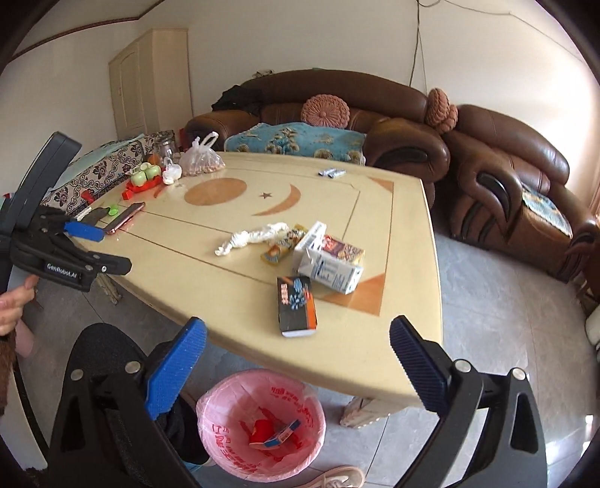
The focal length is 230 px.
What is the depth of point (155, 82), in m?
1.667
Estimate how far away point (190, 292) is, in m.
0.375
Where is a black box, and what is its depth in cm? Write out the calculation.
Pixel: (296, 306)
Opposite edges: (278, 307), (314, 304)
Apparent size = sqrt((314 - 278)^2 + (307 - 304)^2) = 36 px
True size: about 5.1 cm
Depth = focal length * true size / apparent size = 230 * 5.1 / 36 = 32.6 cm
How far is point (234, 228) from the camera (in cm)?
51.7
